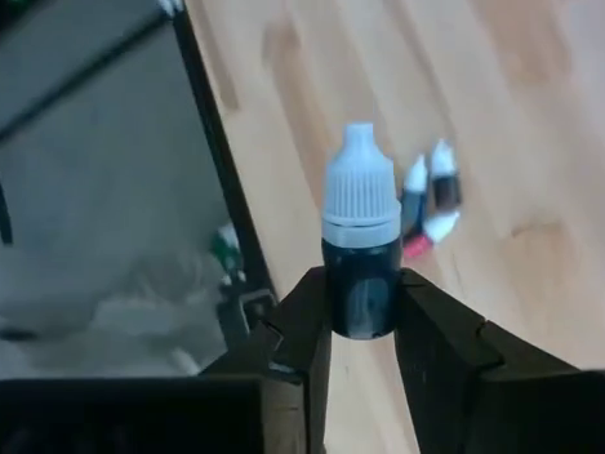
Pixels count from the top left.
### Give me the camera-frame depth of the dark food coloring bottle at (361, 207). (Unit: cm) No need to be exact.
9 cm

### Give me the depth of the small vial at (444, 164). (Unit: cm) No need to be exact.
30 cm

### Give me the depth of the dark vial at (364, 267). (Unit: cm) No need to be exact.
9 cm

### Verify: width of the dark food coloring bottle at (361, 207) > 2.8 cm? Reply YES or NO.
NO

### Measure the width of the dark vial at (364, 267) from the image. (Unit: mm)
15 mm

